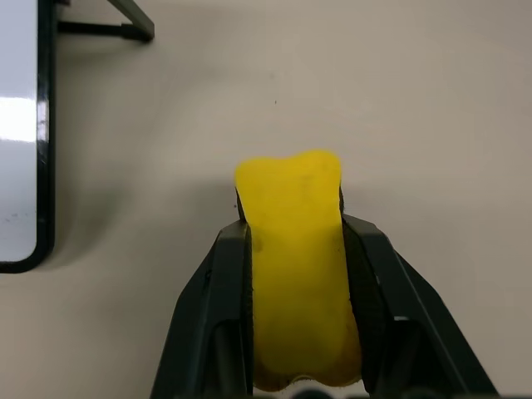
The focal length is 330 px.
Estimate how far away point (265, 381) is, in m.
0.076
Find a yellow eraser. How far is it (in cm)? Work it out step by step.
Position in the image: (294, 249)
Edge pixels: (288, 157), (309, 378)
Apparent span = sqrt((309 - 288)^2 + (378 - 157)^2) = 222 px
True span: about 6.4 cm
Distance = focal length * true span / apparent span = 330 * 6.4 / 222 = 9.5 cm
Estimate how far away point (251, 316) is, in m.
0.073
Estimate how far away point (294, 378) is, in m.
0.076
